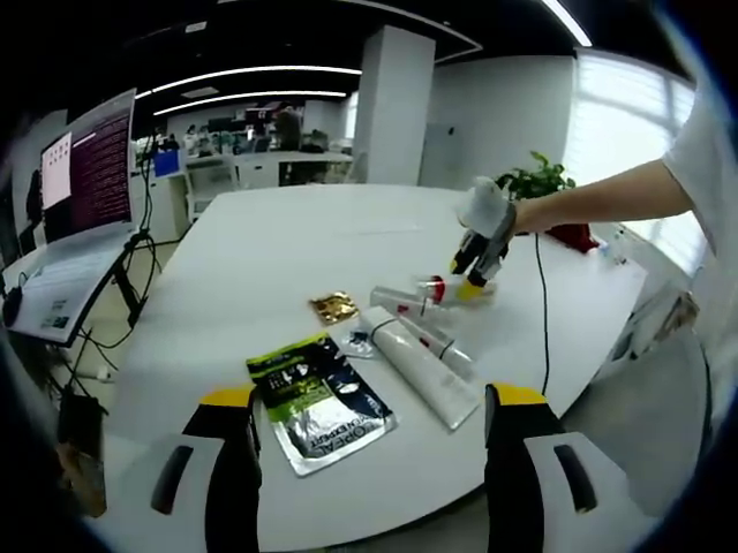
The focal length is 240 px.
Input: Point to a white table, then give the depth in inches.
Output: [288, 242], 21.7 inches
Input: At which pixel can you see a gold sachet, and how far away, in inches?
Output: [333, 308], 14.7 inches
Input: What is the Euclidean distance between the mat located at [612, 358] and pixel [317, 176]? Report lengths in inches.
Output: not visible
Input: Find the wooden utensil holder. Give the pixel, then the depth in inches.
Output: no wooden utensil holder in view
Input: Tell me how far into the scene pixel [562, 195] sits, measured from the camera. Report lengths in inches.
Output: 10.5
Input: In this picture, how far from the camera is pixel [287, 290]? Report lengths in inches.
Output: 15.6
